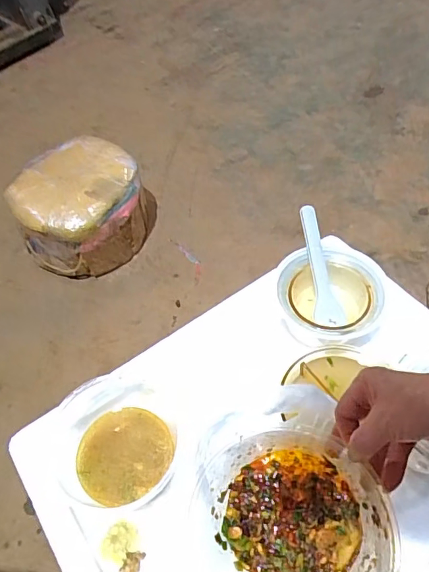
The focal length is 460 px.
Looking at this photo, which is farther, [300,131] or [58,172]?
[300,131]

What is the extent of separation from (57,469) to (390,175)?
1418mm

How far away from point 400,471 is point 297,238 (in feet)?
3.77

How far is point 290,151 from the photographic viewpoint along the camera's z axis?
5.506ft

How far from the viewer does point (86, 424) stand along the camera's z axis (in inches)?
25.20

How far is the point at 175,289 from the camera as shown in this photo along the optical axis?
4.292ft

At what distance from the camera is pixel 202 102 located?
186.7 centimetres

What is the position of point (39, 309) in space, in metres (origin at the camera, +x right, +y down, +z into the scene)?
(-0.491, 0.065, 1.278)

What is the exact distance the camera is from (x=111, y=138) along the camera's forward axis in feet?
5.83

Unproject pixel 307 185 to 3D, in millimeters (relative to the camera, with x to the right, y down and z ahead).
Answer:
(311, -337, 1566)

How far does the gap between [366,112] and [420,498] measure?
1.57m

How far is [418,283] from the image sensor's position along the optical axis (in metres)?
1.28

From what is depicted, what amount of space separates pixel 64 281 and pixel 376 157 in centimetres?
114.0

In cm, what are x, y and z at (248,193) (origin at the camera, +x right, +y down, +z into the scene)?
(11.2, -30.6, 153.8)

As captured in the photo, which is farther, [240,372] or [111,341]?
[111,341]

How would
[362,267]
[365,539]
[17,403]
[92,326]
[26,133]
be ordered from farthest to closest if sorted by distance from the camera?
[26,133], [92,326], [17,403], [362,267], [365,539]

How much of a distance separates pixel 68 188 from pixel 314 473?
0.98 m

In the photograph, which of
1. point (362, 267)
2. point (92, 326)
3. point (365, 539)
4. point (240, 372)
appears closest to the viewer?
point (365, 539)

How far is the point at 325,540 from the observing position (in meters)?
0.41

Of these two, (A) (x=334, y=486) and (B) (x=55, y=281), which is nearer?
(A) (x=334, y=486)

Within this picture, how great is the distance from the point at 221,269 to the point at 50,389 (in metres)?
0.58

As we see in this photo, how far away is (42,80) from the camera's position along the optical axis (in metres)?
1.80

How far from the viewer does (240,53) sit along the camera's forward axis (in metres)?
2.05
